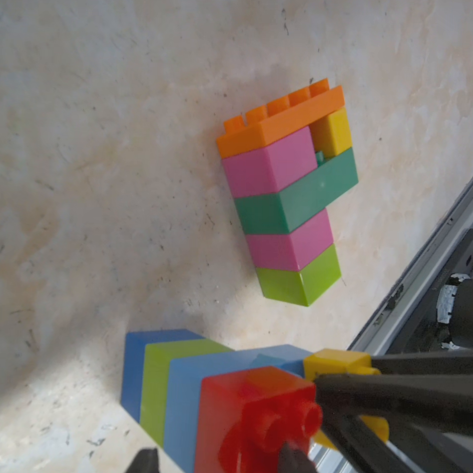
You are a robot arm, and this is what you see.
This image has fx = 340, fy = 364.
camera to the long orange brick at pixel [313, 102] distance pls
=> The camera is 0.15 m from the long orange brick at pixel [313, 102].
